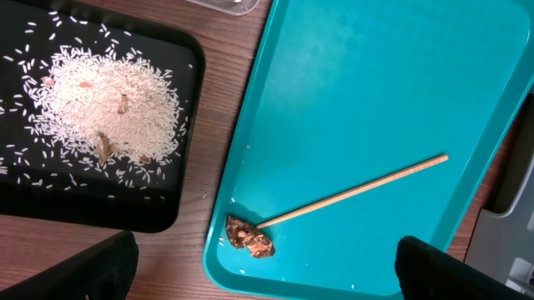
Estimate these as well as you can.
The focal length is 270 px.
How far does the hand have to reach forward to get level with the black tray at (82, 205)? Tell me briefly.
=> I'd say 148 mm.
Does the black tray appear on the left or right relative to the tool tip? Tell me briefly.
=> Looks like left.
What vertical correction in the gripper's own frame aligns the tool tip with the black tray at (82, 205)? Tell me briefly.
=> Move 97 mm down.
